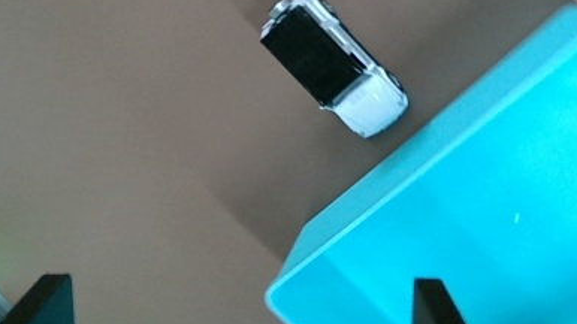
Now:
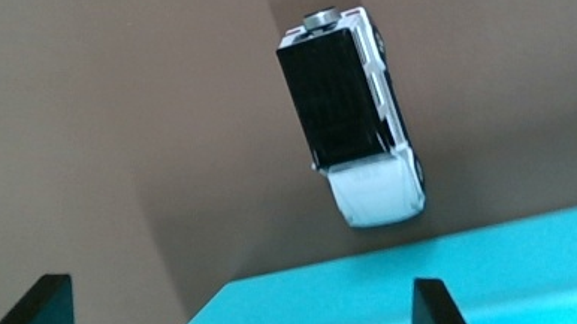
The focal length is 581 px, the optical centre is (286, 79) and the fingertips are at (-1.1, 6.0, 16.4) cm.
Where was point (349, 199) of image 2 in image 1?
[355, 119]
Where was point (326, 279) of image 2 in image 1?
[367, 183]
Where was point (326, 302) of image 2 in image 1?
[370, 193]
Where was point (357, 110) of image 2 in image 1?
[329, 55]
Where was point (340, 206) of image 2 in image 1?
[351, 128]
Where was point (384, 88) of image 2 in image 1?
[343, 34]
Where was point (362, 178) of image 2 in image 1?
[356, 100]
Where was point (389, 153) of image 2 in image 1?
[364, 74]
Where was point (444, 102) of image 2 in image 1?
[388, 25]
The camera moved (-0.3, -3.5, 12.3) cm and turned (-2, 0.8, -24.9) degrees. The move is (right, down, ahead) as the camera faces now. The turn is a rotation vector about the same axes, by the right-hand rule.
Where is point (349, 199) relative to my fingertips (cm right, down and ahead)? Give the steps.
Same point in image 1: (355, 119)
Lens distortion: small
With the camera's turn undone = (355, 119) rotated by (2, -0.8, 24.9) degrees = (328, 123)
Shift in y = 123 - 199 = -76 px
Pixels from centre = 123 - 79 = 44 px
Depth = (focal length × move down - pixels from centre × move ahead) / shift = (581 × (-3.5) - 44 × 12.3) / (-76) = (-2033.5 - 541.2) / (-76) = -2574.7 / (-76) = 33.9 cm
Right of the camera = (x - centre x) × depth / focal length = (349 - 286) × 33.9 / 581 = 3.7 cm
Down from the camera = (y - centre y) × depth / focal length = (199 - 79) × 33.9 / 581 = 7.0 cm
From the fingertips = (right, down, depth) - fingertips = (3.7, 7.0, 33.9) - (-1.1, 6.0, 16.4) = (4.8, 1.0, 17.5) cm
If I closed now, would that point be between the fingertips? no
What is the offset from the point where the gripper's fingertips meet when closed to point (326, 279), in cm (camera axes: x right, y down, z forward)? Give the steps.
Same point in image 1: (367, 183)
Lens distortion: small
With the camera's turn undone = (367, 183) rotated by (2, -0.8, 24.9) degrees = (312, 185)
Shift in y = 185 - 279 = -94 px
Pixels from centre = 185 - 79 = 106 px
Depth = (focal length × move down - pixels from centre × move ahead) / shift = (581 × (-3.5) - 106 × 12.3) / (-94) = (-2033.5 - 1303.8) / (-94) = -3337.3 / (-94) = 35.5 cm
Right of the camera = (x - centre x) × depth / focal length = (326 - 286) × 35.5 / 581 = 2.4 cm
Down from the camera = (y - centre y) × depth / focal length = (279 - 79) × 35.5 / 581 = 12.2 cm
From the fingertips = (right, down, depth) - fingertips = (2.4, 12.2, 35.5) - (-1.1, 6.0, 16.4) = (3.5, 6.2, 19.1) cm
If I closed now, would that point be between the fingertips? no
